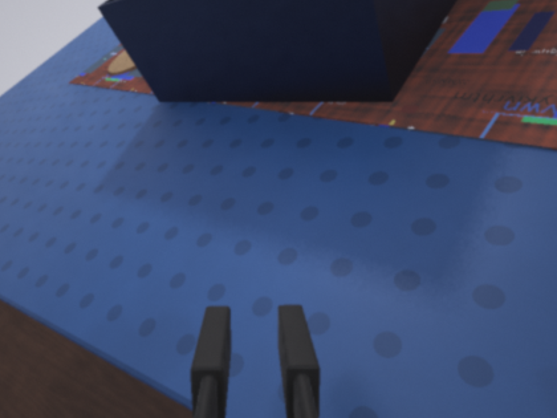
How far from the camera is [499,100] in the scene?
0.19m

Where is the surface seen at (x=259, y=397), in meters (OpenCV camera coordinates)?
(-0.007, 0.066, 0.134)

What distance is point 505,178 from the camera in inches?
6.33

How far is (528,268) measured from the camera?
0.438 ft

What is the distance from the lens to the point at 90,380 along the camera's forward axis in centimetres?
114.2

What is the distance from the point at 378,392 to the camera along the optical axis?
0.12 metres

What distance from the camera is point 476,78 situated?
0.681 ft

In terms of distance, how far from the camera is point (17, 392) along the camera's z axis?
121.2cm

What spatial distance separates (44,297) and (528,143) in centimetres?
25.8

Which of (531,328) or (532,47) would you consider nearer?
(531,328)

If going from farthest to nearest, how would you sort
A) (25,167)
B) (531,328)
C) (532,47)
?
1. (25,167)
2. (532,47)
3. (531,328)

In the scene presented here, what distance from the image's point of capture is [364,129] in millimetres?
215

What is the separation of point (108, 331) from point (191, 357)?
54mm

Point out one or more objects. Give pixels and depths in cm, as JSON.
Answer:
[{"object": "bin", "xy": [281, 31], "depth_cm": 22.1}]

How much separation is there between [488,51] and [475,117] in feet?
0.19

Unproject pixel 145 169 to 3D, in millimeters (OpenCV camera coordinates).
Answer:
(-99, -29, 276)

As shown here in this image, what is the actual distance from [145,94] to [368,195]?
0.29 metres

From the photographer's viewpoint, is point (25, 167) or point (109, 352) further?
point (25, 167)
